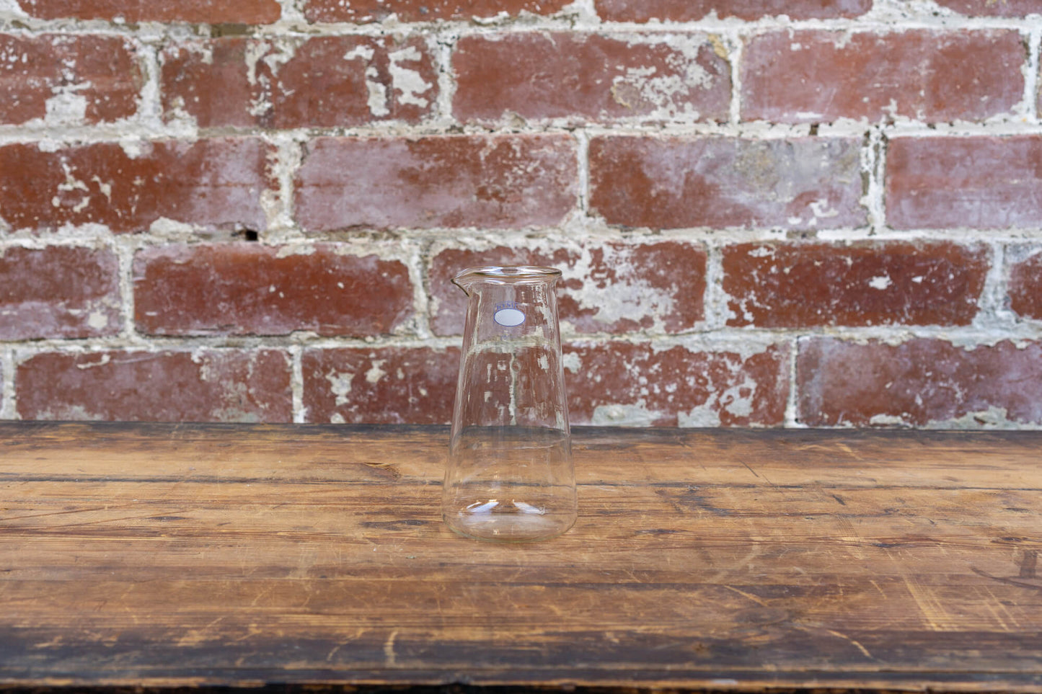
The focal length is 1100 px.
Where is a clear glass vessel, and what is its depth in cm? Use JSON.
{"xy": [510, 411], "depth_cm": 62.3}
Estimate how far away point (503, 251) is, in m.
0.913
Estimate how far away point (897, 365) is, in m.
0.920
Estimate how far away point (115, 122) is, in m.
0.898
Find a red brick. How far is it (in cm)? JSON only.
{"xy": [435, 182], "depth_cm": 90.2}
